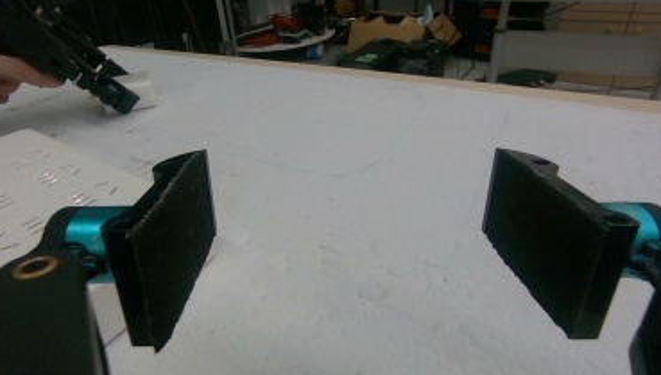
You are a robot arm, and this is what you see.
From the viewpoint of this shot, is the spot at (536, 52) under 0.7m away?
no
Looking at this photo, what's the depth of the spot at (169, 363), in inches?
about 6.1in
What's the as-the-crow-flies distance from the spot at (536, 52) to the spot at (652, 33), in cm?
about 48.5cm
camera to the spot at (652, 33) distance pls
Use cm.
about 161.3cm
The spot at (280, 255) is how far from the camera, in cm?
about 20.6cm
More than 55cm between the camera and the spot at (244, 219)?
no
